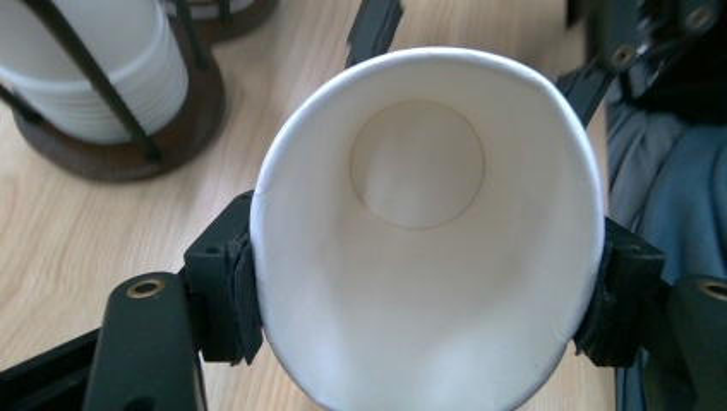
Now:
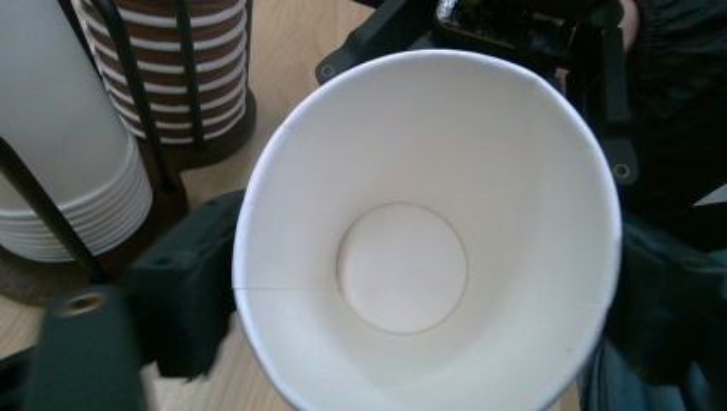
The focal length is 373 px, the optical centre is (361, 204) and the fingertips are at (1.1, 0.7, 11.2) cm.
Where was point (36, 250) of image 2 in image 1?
[93, 131]
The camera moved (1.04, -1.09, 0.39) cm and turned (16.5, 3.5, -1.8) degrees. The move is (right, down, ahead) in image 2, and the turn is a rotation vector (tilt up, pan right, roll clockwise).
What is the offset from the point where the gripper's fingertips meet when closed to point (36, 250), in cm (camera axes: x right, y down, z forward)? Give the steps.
Match in image 1: (93, 131)
Lens distortion: small
With the camera's turn undone = (93, 131) rotated by (-16.5, -3.5, 1.8) degrees = (63, 230)
Shift in x = 63 - 36 = 27 px
Pixels from centre = 63 - 361 = -298 px
Depth = (focal length · move right - pixels from centre · move ahead) / shift = (373 · 1.04 - (-298) · 0.39) / 27 = (387.92 - (-116.22)) / 27 = 504.14 / 27 = 18.7 cm
Right of the camera ≈ -16.5 cm
Down from the camera ≈ 2.4 cm
Offset = (right, down, depth) - fingertips = (-16.5, 2.4, 18.7) - (1.1, 0.7, 11.2) = (-17.6, 1.7, 7.5) cm
Would the fingertips close on that exact spot? no
